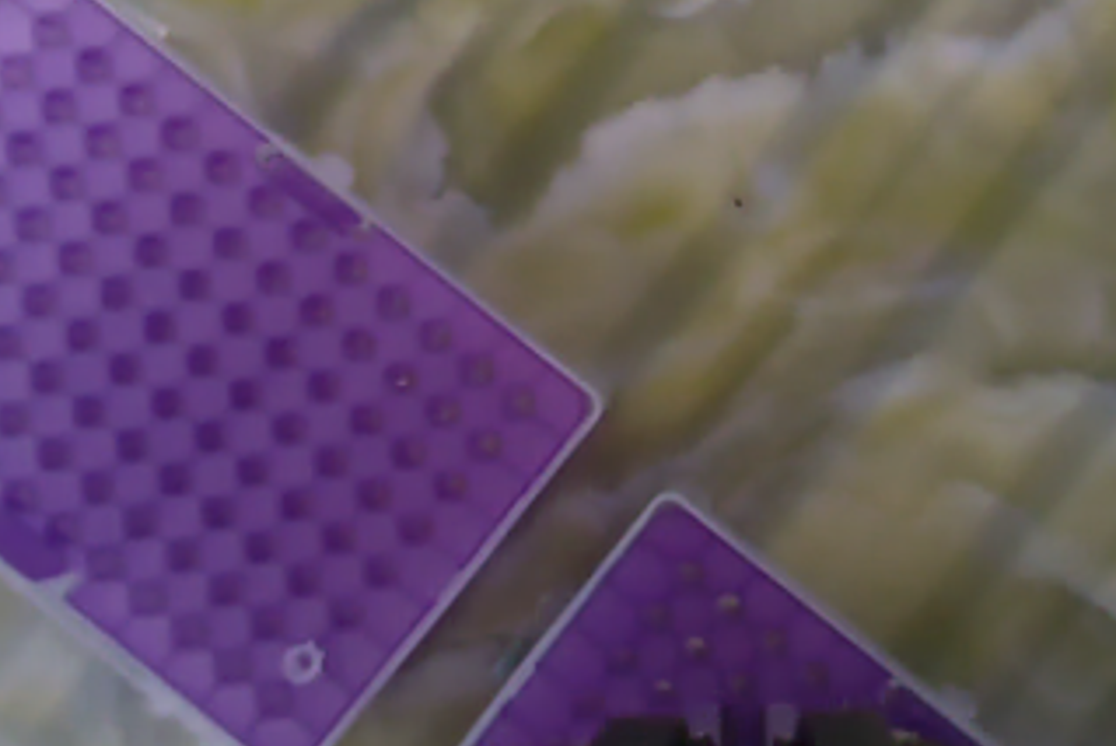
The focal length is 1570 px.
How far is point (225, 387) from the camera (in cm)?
26.0
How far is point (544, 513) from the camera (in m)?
0.30
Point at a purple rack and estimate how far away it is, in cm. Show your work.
Pixel: (166, 376)
Edges: (7, 565), (312, 177)
Span in the image = √((312 - 7)² + (565 - 177)²) = 494 px
Real span ≈ 8.0 cm
Distance = focal length · real span / span in the image = 1570 · 8.0 / 494 = 25.4 cm
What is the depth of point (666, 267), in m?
0.31
